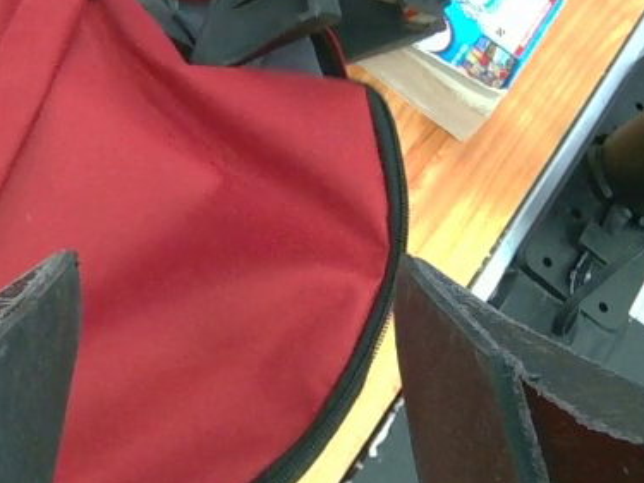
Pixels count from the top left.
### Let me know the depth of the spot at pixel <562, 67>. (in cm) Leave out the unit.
50.6

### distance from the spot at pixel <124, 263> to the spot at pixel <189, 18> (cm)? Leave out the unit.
13.1

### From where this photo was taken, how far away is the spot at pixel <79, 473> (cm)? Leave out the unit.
26.9

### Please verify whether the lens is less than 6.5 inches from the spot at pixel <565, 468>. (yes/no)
Yes.

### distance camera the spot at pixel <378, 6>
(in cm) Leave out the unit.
37.5

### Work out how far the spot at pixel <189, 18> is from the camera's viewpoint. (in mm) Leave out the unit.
351

